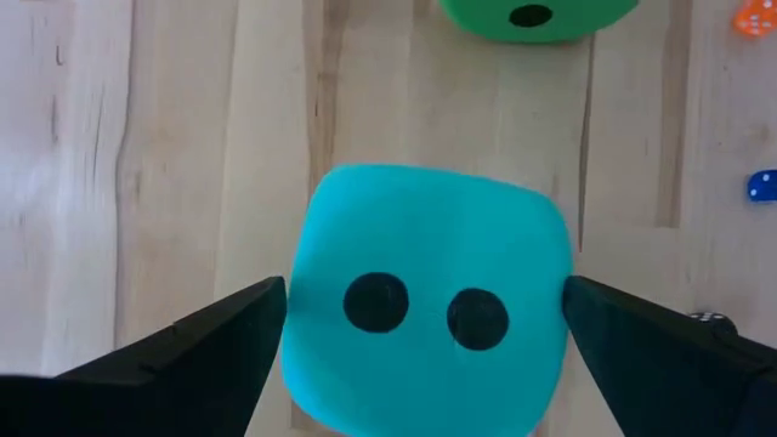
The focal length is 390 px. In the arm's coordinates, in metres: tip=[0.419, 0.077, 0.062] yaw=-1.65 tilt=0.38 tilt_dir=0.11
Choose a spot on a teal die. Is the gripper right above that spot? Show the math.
Teal die: at (425, 304)
Where the gripper would land: (428, 290)
Gap right in the picture ≈ -0.001 m
Gap up in the picture ≈ -0.004 m
Picture right, in the arm's axes = (cos(yaw), sin(yaw)) = (cos(-1.65), sin(-1.65)) = (-0.079, -0.997)
Picture up, in the arm's axes = (-sin(yaw), cos(yaw)) = (0.997, -0.079)
Move = gap right × picture right + gap up × picture up = -0.001 × (-0.079, -0.997) + (-0.004) × (0.997, -0.079) = (-0.004, 0.001) m
Goal = tip + move = (0.419, 0.077) + (-0.004, 0.001) = (0.415, 0.078) m
Length of the move = √((-0.004)² + 0.001²) = 0.004 m
Lined up (within 0.02 m)? 0.004 < 0.02, so yes
